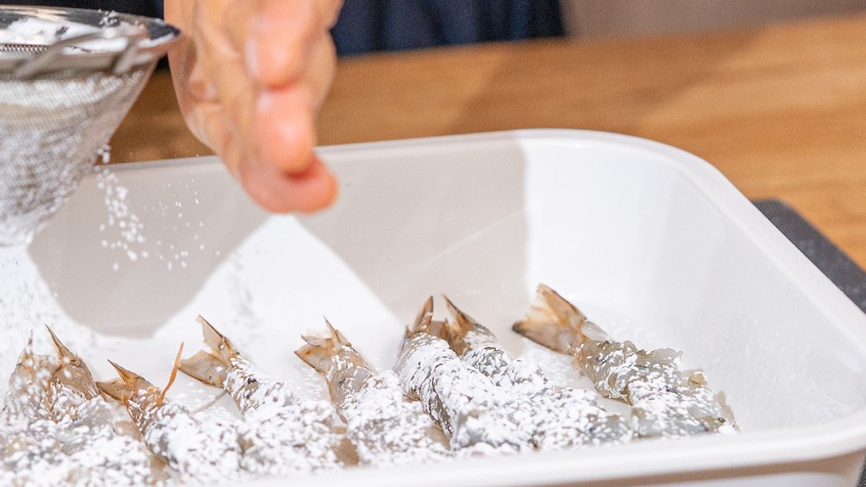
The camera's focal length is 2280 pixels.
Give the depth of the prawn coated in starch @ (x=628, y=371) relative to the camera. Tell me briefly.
Close to 535 millimeters.
